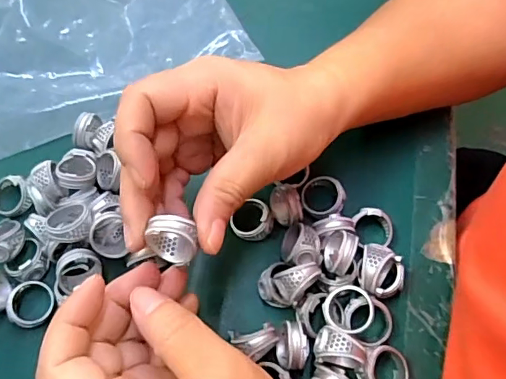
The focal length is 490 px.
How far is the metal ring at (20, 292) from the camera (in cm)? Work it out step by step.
Edge pixels: (5, 304), (55, 304)
True size ≈ 2.8 cm
Size in pixels = 55 − 5 = 50 px
Distance from the camera = focal length × true size ÷ size in pixels = 490 × 2.8 ÷ 50 = 27.4 cm
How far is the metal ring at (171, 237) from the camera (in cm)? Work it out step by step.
Edge pixels: (145, 239), (197, 239)
True size ≈ 2.3 cm
Size in pixels = 197 − 145 = 52 px
Distance from the camera = focal length × true size ÷ size in pixels = 490 × 2.3 ÷ 52 = 21.7 cm
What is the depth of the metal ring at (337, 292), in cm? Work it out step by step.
Edge pixels: (321, 309), (374, 309)
True size ≈ 2.8 cm
Size in pixels = 374 − 321 = 53 px
Distance from the camera = focal length × true size ÷ size in pixels = 490 × 2.8 ÷ 53 = 25.9 cm
